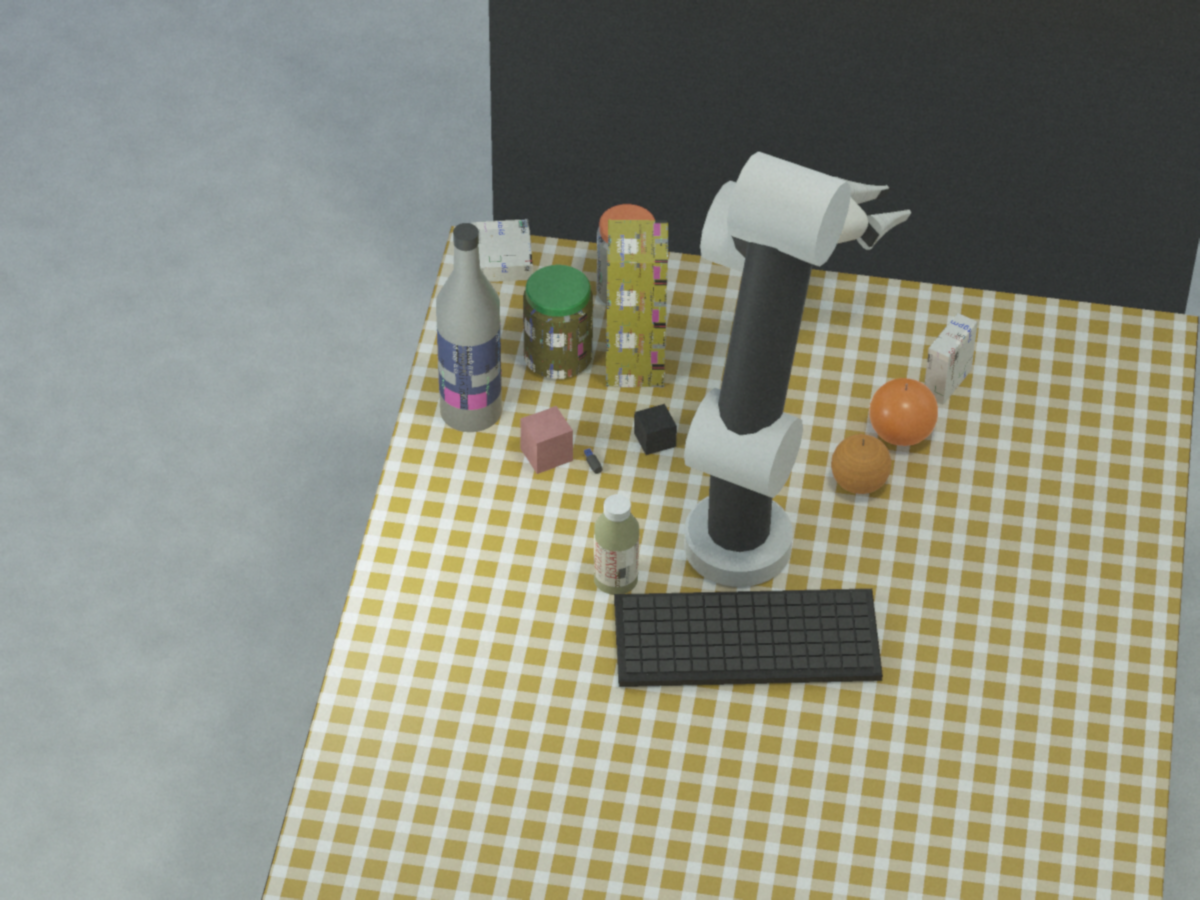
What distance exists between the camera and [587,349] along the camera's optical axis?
4.138 m

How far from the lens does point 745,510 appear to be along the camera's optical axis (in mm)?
3867

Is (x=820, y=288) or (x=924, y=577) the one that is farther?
(x=820, y=288)

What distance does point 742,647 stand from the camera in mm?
3846

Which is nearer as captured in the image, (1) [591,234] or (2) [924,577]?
(2) [924,577]

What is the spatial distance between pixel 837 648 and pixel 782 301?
42.4cm

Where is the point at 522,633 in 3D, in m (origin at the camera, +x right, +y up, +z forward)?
(-0.089, -0.212, 3.879)

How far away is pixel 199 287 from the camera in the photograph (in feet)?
17.009

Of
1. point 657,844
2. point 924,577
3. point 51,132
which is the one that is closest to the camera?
point 657,844

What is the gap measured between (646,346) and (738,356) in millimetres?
360

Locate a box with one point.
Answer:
[505, 250]

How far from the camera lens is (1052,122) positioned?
447.1 centimetres

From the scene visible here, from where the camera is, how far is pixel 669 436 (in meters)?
4.059

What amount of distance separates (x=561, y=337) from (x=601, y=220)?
0.568 ft

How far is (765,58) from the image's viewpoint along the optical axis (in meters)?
4.471

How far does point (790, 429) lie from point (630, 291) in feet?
1.095

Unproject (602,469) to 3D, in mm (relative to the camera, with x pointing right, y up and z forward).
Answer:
(3, -23, 4045)

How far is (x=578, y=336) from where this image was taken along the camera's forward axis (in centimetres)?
410.3
